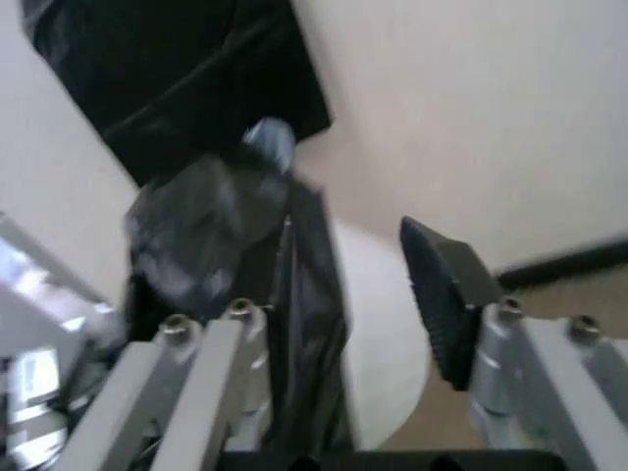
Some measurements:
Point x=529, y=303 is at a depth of 22.7 inches.
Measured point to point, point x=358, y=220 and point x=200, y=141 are 10.5 inches apart.
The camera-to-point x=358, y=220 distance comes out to 21.2 inches.
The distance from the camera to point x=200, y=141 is 17.2 inches.
